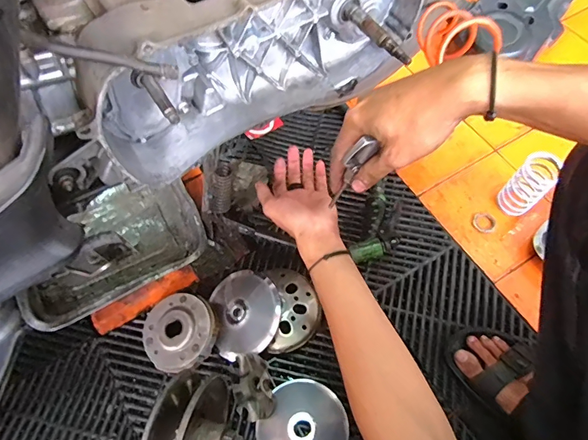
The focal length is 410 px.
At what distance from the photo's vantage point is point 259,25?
20.11 inches

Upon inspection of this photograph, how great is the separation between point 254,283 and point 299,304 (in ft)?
0.256

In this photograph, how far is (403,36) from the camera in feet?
1.923

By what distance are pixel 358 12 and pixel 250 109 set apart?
0.609ft

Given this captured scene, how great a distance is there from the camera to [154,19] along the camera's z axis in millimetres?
401

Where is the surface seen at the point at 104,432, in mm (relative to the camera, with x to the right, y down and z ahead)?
(-273, 306, 596)

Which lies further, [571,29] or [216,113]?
[571,29]

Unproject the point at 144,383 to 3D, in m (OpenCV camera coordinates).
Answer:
(-0.228, 0.250, 0.630)

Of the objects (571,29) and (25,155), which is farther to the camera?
(571,29)

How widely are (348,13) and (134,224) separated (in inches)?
19.56

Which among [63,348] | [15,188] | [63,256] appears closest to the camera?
[15,188]

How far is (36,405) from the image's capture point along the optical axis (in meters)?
0.619

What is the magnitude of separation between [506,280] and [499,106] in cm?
48.1

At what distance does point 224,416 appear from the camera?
1.943 ft

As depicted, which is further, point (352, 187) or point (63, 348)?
point (63, 348)

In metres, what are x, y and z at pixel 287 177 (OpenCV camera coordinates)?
(-0.010, -0.061, 0.594)

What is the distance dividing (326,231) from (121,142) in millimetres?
289

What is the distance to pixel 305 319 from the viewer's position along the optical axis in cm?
63.8

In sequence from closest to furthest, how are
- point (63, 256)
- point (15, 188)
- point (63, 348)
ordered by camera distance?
point (15, 188) → point (63, 256) → point (63, 348)

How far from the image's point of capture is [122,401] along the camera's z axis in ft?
2.020

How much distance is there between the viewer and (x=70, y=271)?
0.465 m

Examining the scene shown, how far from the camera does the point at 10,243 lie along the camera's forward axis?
0.388m

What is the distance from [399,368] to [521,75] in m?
0.278
